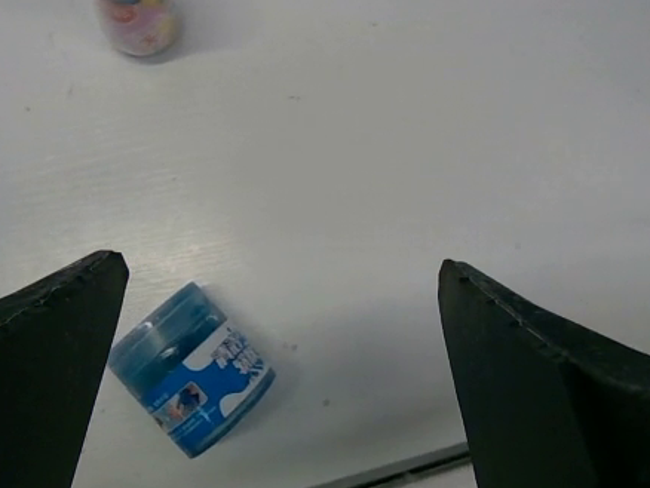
As seen in the photo, which lies farther from the camera: the spot at pixel (474, 429) or the small round blue plastic jar at (190, 370)? Answer in a sentence.
My answer is the small round blue plastic jar at (190, 370).
Which object has the greater depth, the spot at pixel (589, 346) or the spot at pixel (110, 0)? Tell me briefly.
The spot at pixel (110, 0) is the more distant one.
Camera-to-spot at pixel (174, 341) range? Tell me briefly.
The spot at pixel (174, 341) sits about 29.5 cm away.
is the spot at pixel (503, 306) further away than 27 cm from cam
no
Estimate how far from the lens the spot at pixel (107, 303) is. Tell me briefly.
It's roughly 13.9 cm from the lens.
Looking at this photo, what's the depth of the spot at pixel (404, 155)? Tell me briefly.
Its depth is about 38.5 cm.
what's the real distance the small round blue plastic jar at (190, 370) to the spot at pixel (474, 429)
Tell me briefly.
They're about 19.7 cm apart.
